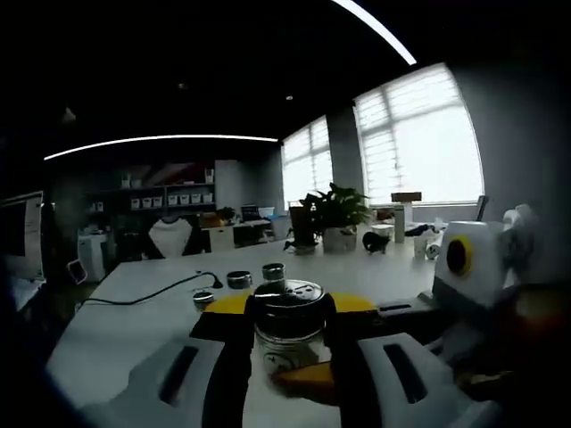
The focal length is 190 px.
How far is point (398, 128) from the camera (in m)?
2.003
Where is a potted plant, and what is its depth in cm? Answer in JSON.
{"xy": [335, 211], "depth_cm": 94.0}
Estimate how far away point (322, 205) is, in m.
0.977
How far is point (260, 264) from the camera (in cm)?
84.2
